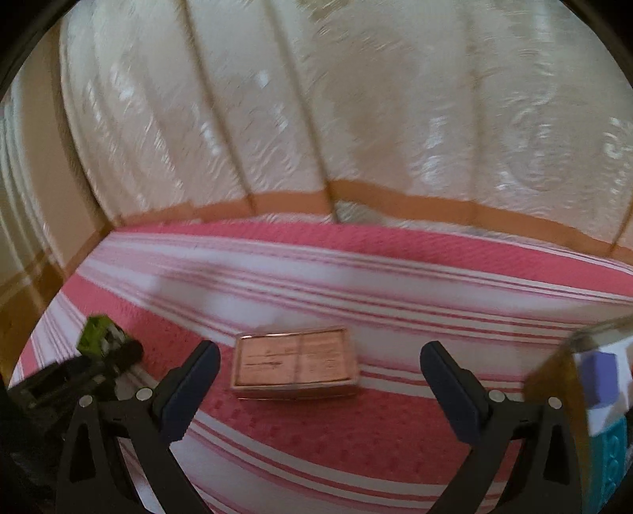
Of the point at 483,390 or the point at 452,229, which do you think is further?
the point at 452,229

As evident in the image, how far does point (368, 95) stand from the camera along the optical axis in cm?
17.0

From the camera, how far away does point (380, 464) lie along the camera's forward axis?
0.314 feet

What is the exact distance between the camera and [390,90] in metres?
0.155

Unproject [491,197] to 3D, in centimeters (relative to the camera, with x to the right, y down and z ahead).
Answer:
(17.8, -7.8, 19.7)

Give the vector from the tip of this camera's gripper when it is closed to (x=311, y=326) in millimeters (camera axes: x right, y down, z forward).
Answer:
(-7, 2, 41)

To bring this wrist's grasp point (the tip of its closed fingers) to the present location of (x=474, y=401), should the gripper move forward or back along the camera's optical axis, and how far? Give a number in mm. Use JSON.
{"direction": "back", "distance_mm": 70}

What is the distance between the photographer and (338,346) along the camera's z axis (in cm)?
13.7

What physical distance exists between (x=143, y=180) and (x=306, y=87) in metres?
0.274

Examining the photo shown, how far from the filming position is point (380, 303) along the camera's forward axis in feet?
0.584

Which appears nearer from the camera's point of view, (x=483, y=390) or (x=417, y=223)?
(x=483, y=390)

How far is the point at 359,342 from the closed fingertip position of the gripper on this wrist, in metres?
0.038

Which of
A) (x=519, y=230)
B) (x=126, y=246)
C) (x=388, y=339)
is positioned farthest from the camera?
(x=126, y=246)

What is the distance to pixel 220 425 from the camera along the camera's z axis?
0.119 meters

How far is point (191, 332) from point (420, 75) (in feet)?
0.914

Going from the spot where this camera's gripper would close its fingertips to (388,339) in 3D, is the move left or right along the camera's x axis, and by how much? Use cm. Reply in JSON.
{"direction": "right", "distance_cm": 4.5}

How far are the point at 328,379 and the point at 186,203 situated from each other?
304 millimetres

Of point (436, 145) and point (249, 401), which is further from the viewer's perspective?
point (436, 145)

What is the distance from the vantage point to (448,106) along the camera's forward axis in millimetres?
143

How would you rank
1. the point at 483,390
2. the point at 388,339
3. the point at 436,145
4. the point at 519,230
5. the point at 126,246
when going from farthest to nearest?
the point at 126,246
the point at 519,230
the point at 436,145
the point at 388,339
the point at 483,390

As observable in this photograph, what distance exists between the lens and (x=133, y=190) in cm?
29.4

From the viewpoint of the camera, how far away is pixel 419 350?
145 millimetres

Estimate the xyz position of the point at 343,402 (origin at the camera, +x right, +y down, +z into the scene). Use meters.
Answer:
(0.014, 0.076, 0.127)

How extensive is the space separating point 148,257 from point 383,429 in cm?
33.1

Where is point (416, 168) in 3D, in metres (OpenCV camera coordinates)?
(0.091, -0.097, 0.199)

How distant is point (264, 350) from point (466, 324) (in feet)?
0.464

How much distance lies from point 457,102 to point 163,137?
0.321 m
